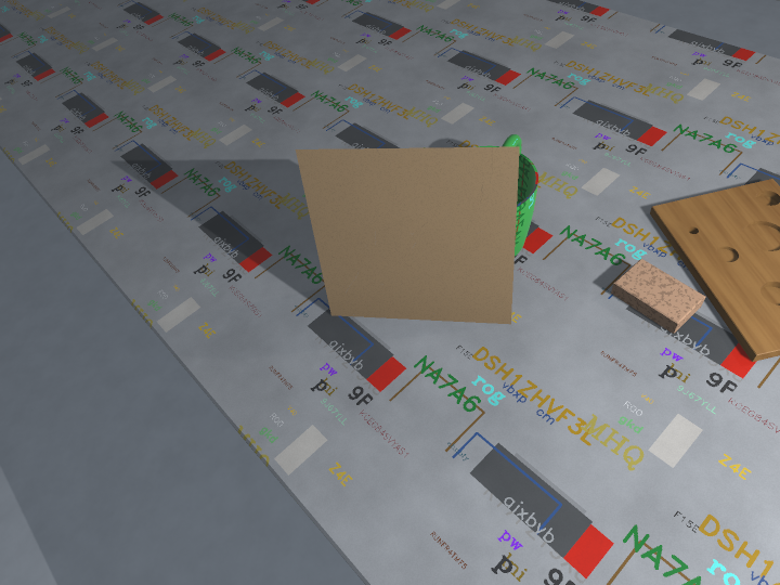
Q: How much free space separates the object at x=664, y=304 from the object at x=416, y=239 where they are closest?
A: 73 millimetres
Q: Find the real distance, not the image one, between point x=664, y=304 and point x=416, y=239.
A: 182 millimetres
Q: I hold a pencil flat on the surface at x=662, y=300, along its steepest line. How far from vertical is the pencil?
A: 90°
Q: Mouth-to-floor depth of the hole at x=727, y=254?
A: 3 millimetres
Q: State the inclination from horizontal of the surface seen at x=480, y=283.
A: 77°
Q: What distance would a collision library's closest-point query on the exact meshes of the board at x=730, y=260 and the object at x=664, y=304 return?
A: 9 millimetres
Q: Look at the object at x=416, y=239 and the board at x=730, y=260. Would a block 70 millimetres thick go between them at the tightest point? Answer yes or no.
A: yes
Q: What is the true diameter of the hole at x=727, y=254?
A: 16 millimetres
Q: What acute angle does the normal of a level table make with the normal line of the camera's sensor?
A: 39°
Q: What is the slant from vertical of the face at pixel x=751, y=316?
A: 90°
